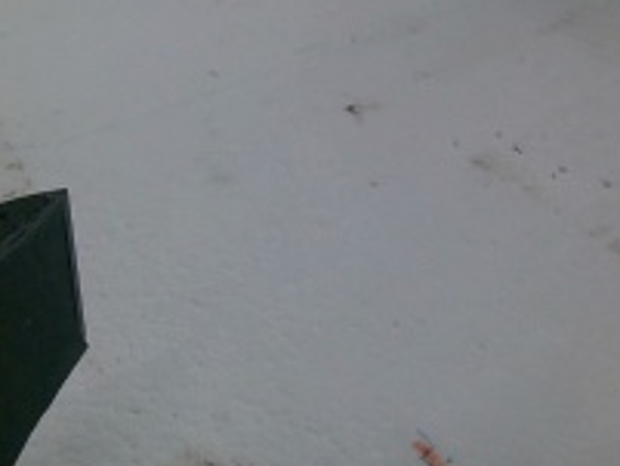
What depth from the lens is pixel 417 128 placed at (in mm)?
233

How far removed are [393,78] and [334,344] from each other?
13.5cm

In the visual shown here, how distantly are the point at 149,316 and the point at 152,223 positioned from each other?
0.114 ft

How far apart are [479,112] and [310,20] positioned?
0.097 meters

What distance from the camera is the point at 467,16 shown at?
309 millimetres

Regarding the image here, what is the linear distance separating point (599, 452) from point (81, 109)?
19.1 centimetres

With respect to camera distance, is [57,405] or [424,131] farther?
[424,131]

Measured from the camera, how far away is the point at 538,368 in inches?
6.15

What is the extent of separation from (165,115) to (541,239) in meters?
0.131

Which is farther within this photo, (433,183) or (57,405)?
(433,183)

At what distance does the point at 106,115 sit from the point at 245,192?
0.215 ft

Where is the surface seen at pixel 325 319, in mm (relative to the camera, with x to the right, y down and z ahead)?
(4, 21, 166)

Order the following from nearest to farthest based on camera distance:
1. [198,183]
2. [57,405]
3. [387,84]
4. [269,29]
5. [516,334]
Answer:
[57,405]
[516,334]
[198,183]
[387,84]
[269,29]

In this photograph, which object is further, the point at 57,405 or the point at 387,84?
the point at 387,84

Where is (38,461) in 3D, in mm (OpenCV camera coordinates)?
(-54, 45, 134)

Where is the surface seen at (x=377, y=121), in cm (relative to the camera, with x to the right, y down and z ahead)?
(2.4, -3.9, 23.6)

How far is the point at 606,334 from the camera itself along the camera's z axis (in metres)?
0.165

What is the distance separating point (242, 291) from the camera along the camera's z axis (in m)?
0.172

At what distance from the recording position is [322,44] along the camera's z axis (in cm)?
28.1

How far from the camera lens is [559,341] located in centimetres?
16.3

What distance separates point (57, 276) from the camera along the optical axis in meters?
0.093

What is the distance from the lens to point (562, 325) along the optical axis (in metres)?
0.167

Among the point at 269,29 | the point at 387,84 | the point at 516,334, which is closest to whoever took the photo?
the point at 516,334
